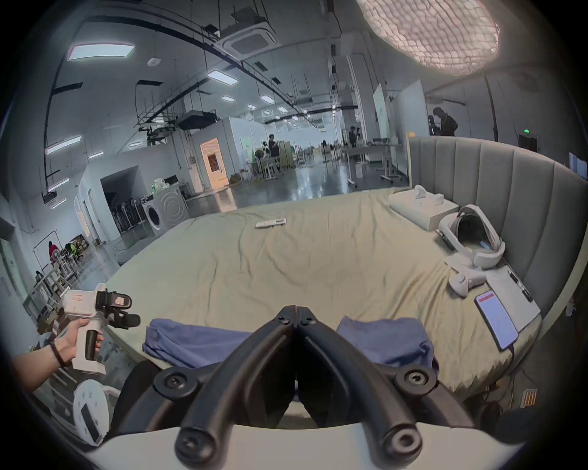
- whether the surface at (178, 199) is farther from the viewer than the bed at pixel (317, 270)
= Yes
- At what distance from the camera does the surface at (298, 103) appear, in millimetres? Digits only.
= 6007
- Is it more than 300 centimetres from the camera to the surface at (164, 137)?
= Yes
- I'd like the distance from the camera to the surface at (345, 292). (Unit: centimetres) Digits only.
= 40.6
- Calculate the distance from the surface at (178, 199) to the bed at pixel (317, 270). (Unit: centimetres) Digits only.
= 304.7
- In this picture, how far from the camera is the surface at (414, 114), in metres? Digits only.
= 1.968
